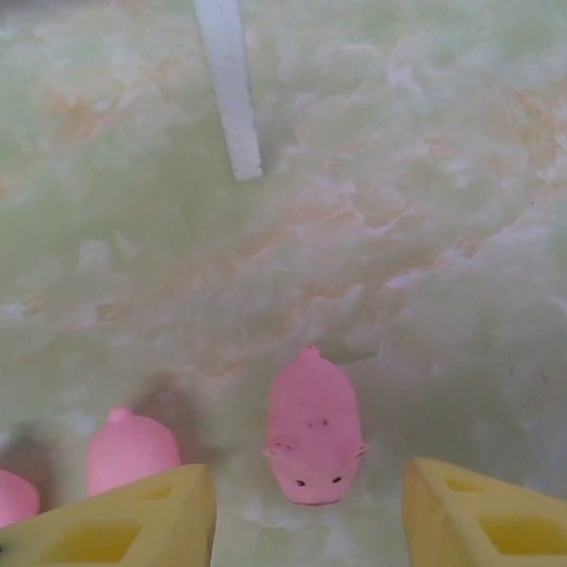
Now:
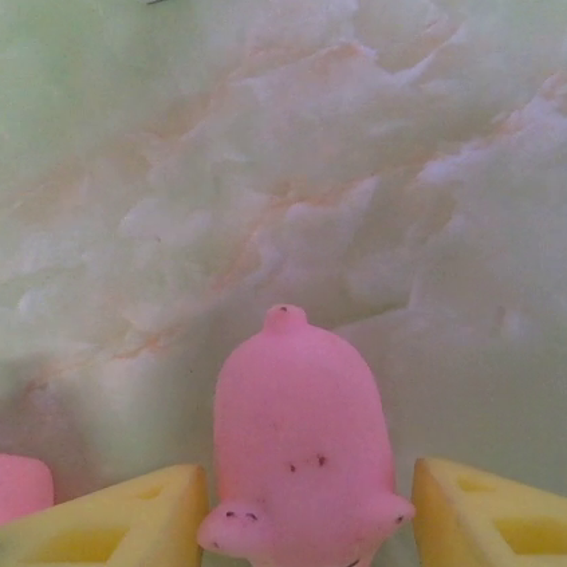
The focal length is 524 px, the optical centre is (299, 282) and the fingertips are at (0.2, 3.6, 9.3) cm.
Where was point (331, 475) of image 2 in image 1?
[330, 430]
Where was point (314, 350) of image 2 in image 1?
[324, 369]
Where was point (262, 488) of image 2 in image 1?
[293, 433]
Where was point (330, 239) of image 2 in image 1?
[335, 316]
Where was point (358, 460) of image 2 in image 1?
[344, 425]
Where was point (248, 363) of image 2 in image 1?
[288, 373]
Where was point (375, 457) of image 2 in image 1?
[353, 425]
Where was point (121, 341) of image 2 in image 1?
[214, 366]
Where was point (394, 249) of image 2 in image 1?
[371, 324]
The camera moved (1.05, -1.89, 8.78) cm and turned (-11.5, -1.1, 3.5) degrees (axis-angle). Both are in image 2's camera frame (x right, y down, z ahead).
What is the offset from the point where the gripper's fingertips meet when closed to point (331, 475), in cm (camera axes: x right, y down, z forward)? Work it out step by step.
In image 1: (330, 430)
Lens distortion: small
Corrected for the turn = (330, 430) rotated by (11.5, 1.1, -3.5) degrees = (344, 319)
Parallax in y = 319 - 475 = -156 px
Pixels from centre = 319 - 282 = 37 px
Depth = (focal length × move down - pixels from centre × move ahead) / parallax = (524 × (-1.89) - 37 × 8.78) / (-156) = (-990.36 - 324.86) / (-156) = -1315.22 / (-156) = 8.4 cm
Right of the camera = (x - centre x) × depth / focal length = (331 - 299) × 8.4 / 524 = 0.5 cm
Down from the camera = (y - centre y) × depth / focal length = (475 - 282) × 8.4 / 524 = 3.1 cm
Offset = (right, down, depth) - fingertips = (0.5, 3.1, 8.4) - (0.2, 3.6, 9.3) = (0.3, -0.5, -0.9) cm
Between the fingers? yes
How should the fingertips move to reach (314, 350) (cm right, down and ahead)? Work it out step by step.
In image 1: (324, 369)
Lens distortion: small
Corrected for the turn = (324, 369) rotated by (11.5, 1.1, -3.5) degrees = (336, 261)
Parallax in y = 261 - 350 = -89 px
Pixels from centre = 261 - 282 = -21 px
Depth = (focal length × move down - pixels from centre × move ahead) / parallax = (524 × (-1.89) - (-21) × 8.78) / (-89) = (-990.36 - (-184.38)) / (-89) = -805.98 / (-89) = 9.1 cm
Right of the camera = (x - centre x) × depth / focal length = (314 - 299) × 9.1 / 524 = 0.3 cm
Down from the camera = (y - centre y) × depth / focal length = (350 - 282) × 9.1 / 524 = 1.2 cm
Offset = (right, down, depth) - fingertips = (0.3, 1.2, 9.1) - (0.2, 3.6, 9.3) = (0.1, -2.4, -0.2) cm
Between the fingers? no
